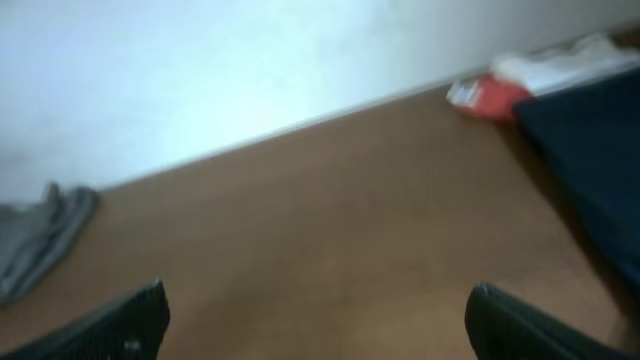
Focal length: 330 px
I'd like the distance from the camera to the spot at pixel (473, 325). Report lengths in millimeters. Approx. 91 millimeters.
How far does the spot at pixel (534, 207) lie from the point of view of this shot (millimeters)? Approx. 355 millimeters.
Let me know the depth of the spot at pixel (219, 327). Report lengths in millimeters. Approx. 364 millimeters.
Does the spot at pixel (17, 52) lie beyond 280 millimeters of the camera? Yes.
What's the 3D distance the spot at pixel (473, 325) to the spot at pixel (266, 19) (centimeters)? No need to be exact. Approx. 56 centimeters.
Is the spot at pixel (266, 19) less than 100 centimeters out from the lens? Yes.
